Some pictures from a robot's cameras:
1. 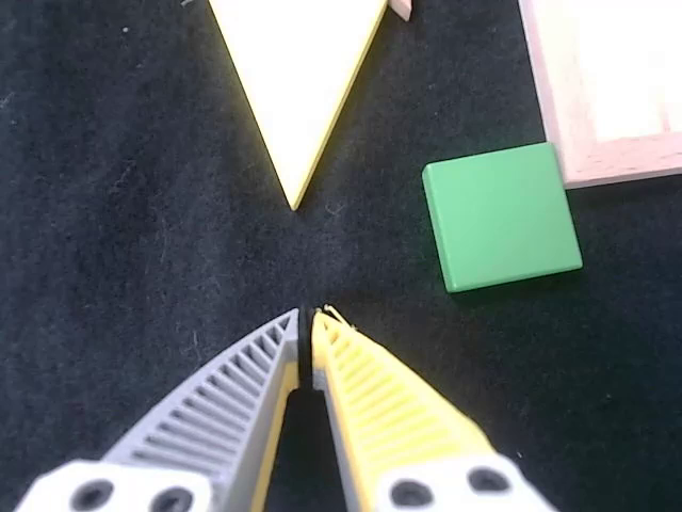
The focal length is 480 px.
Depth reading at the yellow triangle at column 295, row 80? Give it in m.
0.137 meters

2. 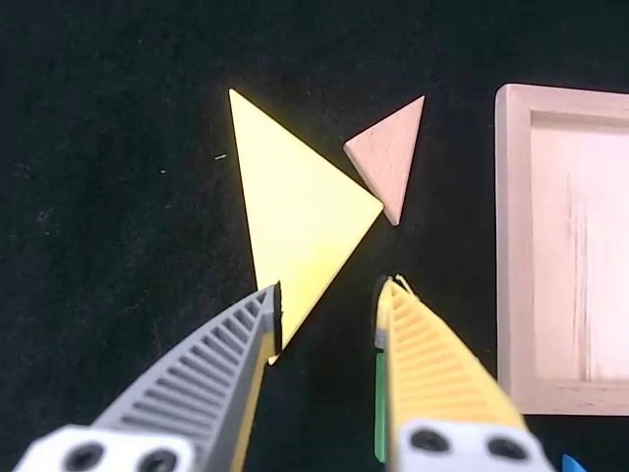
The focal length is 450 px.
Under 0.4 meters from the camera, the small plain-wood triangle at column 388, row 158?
yes

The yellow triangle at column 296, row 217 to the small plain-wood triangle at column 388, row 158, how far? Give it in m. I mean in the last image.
0.041 meters

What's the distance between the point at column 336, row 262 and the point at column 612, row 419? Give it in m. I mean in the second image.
0.116 meters

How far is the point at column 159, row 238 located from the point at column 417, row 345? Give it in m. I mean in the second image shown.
0.094 meters

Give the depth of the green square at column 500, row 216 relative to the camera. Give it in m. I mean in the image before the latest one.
0.126 meters

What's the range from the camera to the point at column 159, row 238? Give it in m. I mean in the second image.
0.155 meters

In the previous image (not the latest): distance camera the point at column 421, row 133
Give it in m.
0.138 meters

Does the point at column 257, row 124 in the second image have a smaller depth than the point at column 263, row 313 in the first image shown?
no

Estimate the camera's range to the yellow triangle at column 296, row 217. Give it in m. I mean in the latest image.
0.156 meters

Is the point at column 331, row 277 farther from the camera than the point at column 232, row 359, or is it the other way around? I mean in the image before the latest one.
the point at column 331, row 277

